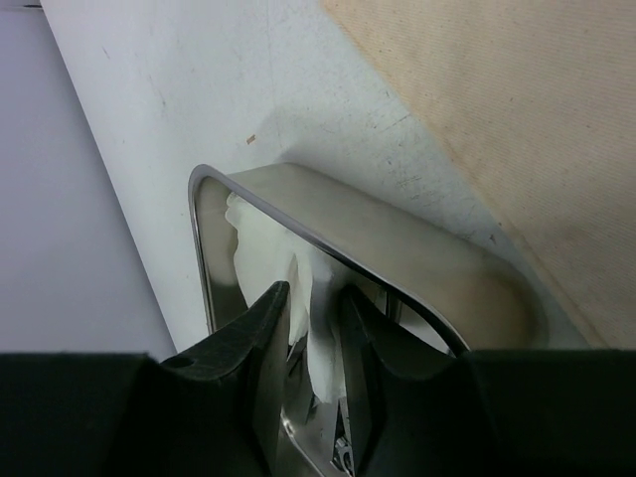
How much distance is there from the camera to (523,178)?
103 millimetres

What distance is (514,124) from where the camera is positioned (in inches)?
3.95

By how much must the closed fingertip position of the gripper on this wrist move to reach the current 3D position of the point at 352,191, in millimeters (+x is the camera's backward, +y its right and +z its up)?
(-6, 17, 37)

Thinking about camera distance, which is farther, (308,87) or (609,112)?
(308,87)

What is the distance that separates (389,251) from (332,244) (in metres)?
0.016

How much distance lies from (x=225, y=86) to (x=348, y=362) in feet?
0.551

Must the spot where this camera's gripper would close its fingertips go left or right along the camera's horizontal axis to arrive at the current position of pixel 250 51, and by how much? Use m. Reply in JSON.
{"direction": "left", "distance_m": 0.028}

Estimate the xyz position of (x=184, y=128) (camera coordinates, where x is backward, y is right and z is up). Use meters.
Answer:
(-0.278, -0.094, 0.077)

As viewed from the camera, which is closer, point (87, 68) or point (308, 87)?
point (308, 87)

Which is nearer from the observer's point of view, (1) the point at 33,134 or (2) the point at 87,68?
(2) the point at 87,68

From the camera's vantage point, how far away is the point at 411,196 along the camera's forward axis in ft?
0.450

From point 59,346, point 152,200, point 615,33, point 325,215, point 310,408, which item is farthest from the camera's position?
point 59,346

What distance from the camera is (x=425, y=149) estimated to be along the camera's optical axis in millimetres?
126

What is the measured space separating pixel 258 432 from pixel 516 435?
0.216 feet

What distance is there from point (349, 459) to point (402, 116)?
187 mm

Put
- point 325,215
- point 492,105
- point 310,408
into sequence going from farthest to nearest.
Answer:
point 310,408
point 325,215
point 492,105

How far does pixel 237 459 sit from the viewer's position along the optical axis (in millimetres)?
69

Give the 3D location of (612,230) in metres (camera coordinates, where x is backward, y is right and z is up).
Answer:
(-0.091, 0.070, 0.002)

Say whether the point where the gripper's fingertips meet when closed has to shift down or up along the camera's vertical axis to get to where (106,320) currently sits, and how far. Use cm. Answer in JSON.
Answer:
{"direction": "down", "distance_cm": 9.4}

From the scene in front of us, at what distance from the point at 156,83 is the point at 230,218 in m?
0.160

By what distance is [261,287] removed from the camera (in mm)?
202

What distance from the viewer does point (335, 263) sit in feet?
0.433

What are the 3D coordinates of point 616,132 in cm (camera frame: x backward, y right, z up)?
(-8.4, 6.6, 2.3)

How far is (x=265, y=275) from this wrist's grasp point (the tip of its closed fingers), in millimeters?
51

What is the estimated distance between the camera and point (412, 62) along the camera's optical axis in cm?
11.6

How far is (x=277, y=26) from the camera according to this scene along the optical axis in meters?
0.165
